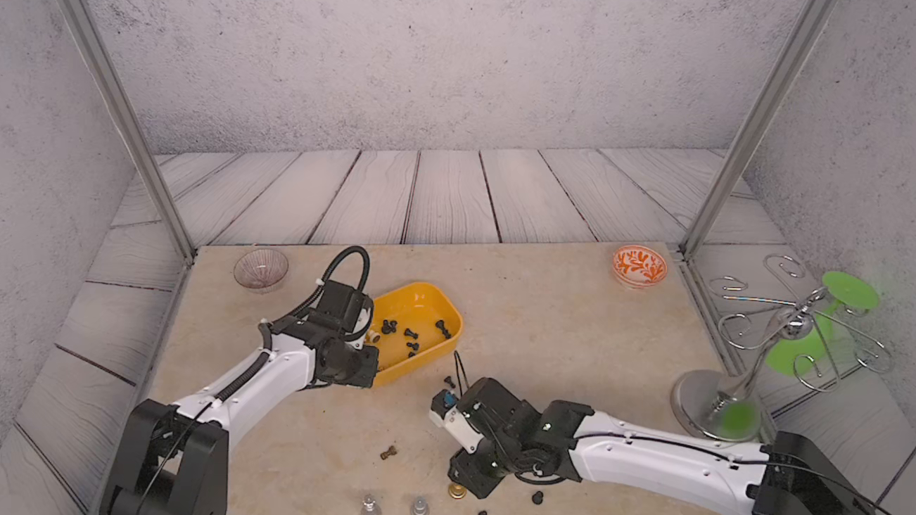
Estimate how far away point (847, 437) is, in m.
0.835
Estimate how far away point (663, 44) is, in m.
0.922
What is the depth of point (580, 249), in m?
1.240
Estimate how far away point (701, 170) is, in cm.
111.7
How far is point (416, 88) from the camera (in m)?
0.985
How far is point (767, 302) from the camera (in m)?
0.793
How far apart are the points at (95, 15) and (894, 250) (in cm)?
126.7
